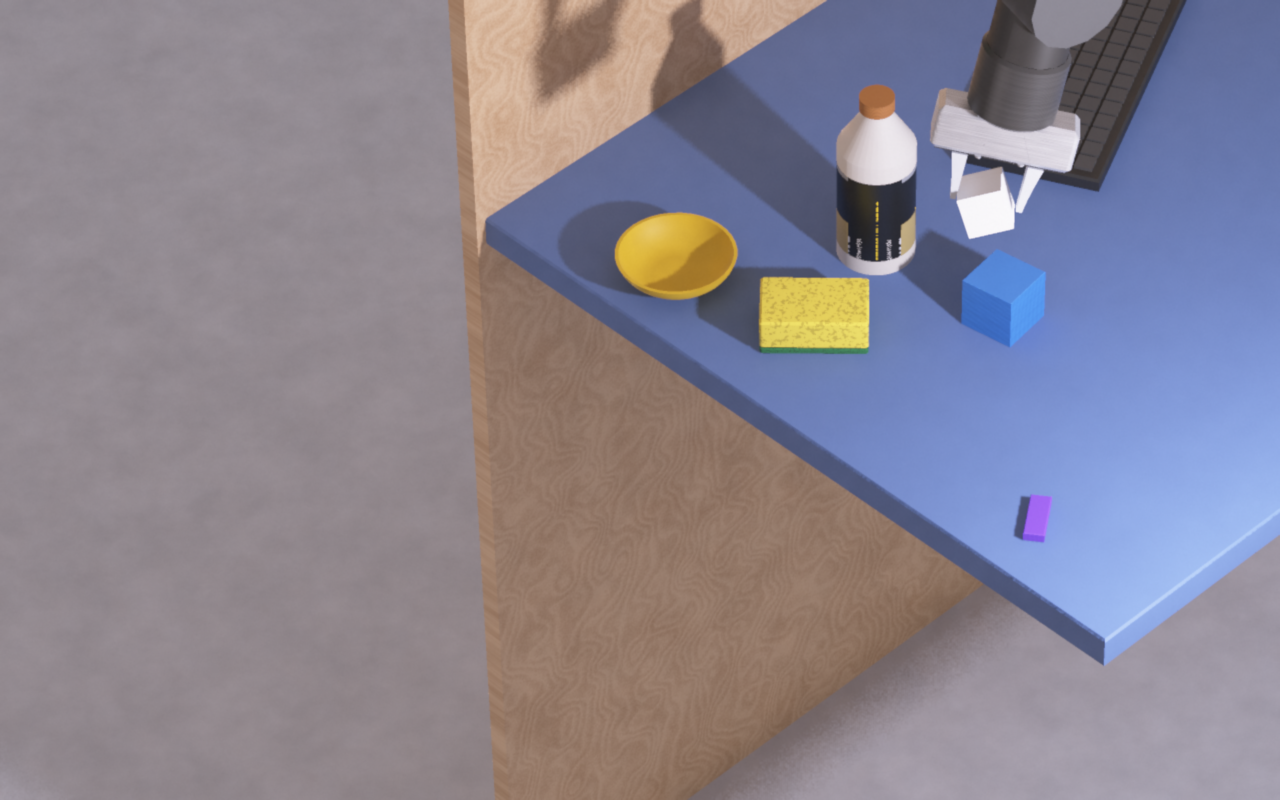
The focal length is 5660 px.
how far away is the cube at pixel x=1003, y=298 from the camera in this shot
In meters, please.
The distance from the camera to the cube at pixel x=1003, y=298 comes out to 4.68 m.

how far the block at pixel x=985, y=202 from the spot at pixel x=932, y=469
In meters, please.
From the block at pixel x=985, y=202 to the spot at pixel x=932, y=469 it is 0.27 m.

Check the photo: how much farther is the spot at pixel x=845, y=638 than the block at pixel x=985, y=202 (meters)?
The camera's distance to the spot at pixel x=845, y=638 is greater than its distance to the block at pixel x=985, y=202 by 1.18 m.

